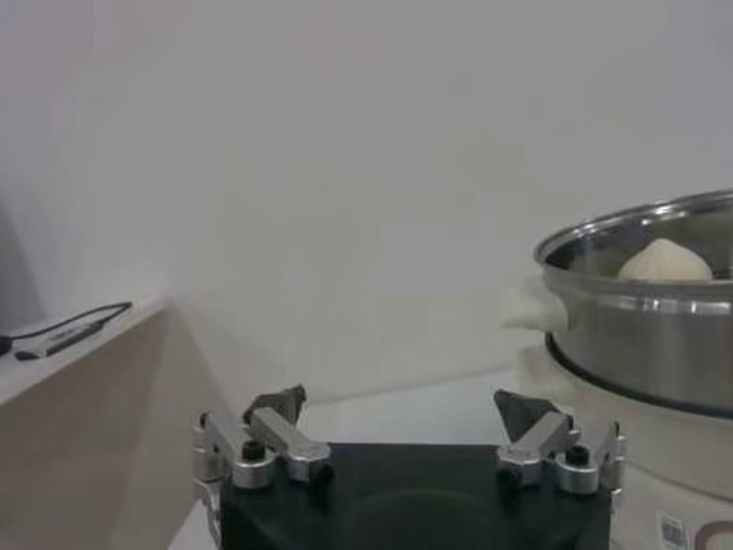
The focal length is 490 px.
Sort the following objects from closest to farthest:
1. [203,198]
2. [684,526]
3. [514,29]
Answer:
1. [684,526]
2. [514,29]
3. [203,198]

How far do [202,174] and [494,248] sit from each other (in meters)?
0.409

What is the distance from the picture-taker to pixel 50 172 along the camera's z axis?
2.272 ft

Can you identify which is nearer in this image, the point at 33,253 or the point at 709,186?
the point at 709,186

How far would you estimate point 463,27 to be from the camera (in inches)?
23.99

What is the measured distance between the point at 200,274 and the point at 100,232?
152mm

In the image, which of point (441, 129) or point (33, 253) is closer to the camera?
point (441, 129)

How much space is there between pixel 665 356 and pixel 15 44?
823mm

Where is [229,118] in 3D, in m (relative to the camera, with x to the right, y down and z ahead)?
(-0.181, -0.206, 0.656)

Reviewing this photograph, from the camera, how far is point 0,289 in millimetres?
733

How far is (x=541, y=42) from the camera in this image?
60.3 cm

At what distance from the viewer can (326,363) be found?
0.714 m

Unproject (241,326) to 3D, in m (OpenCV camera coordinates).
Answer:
(-0.180, 0.074, 0.714)

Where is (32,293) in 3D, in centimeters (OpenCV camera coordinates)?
(-49.0, 2.7, 73.2)

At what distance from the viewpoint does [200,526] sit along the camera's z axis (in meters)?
0.518

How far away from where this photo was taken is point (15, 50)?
2.179 feet

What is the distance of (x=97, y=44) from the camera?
652 millimetres

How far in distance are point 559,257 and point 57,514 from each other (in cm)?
88.5

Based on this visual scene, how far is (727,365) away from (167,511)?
0.823 meters

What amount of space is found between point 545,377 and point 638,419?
0.083 meters

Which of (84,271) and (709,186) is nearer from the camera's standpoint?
(709,186)

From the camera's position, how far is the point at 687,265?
1.256 ft

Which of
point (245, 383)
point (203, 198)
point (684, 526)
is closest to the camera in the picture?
point (684, 526)
